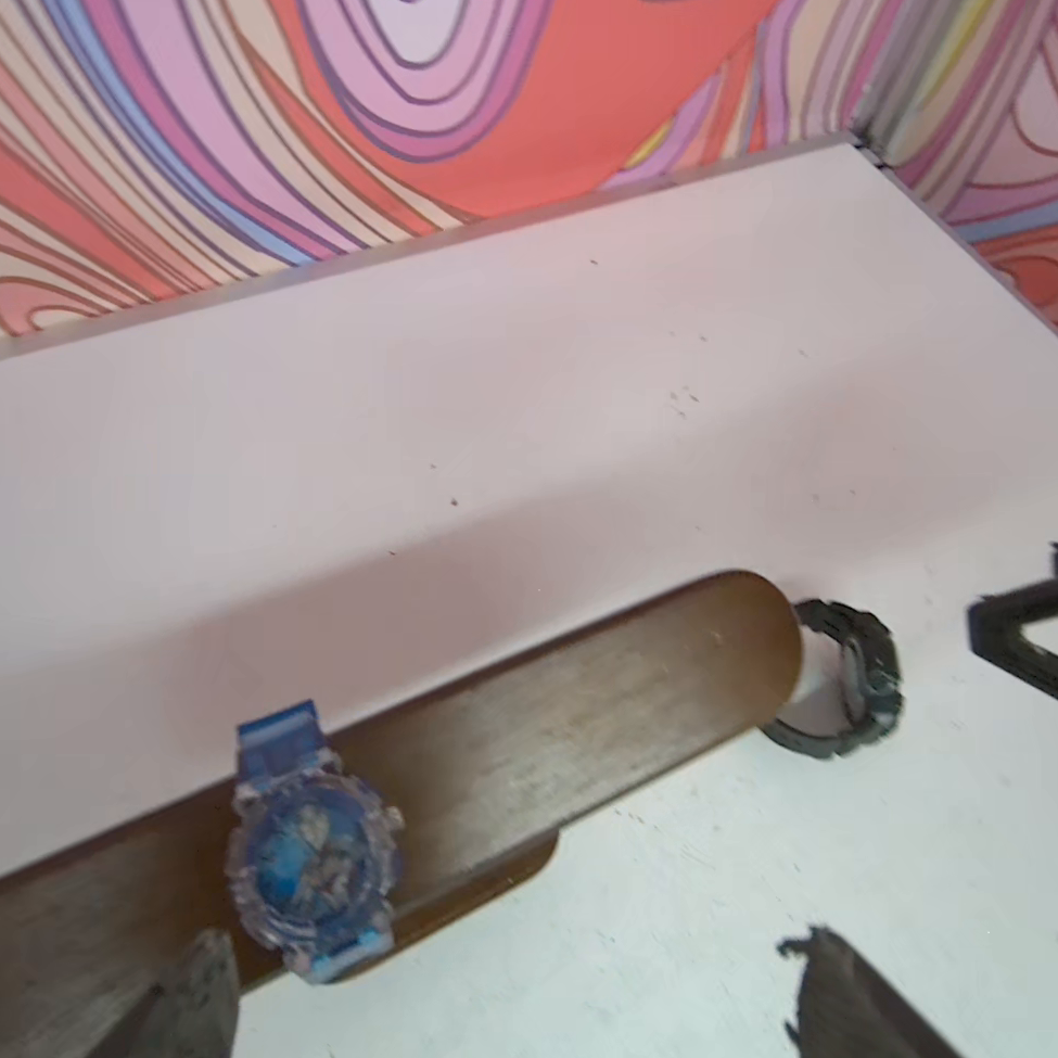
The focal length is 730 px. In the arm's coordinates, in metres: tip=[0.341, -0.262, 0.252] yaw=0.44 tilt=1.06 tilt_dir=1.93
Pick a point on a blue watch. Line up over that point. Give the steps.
Blue watch: at (315, 850)
Spot straight below the gripper: (432, 1041)
Offset right in the image ~ -0.036 m
Offset up in the image ~ 0.030 m
Image right, in the arm's axes = (cos(yaw), sin(yaw)) = (cos(0.44), sin(0.44)) = (0.905, 0.426)
Image up, in the arm's axes = (-sin(yaw), cos(yaw)) = (-0.426, 0.905)
Move = offset right * image right + offset up * image up = -0.036 * (0.905, 0.426) + 0.030 * (-0.426, 0.905) = (-0.045, 0.012) m
Goal = tip + move = (0.341, -0.262) + (-0.045, 0.012) = (0.296, -0.250) m
Distance to move = sqrt((-0.045)**2 + 0.012**2) = 0.047 m
Lined up already (within 0.02 m)? 0.047 >= 0.02, so no
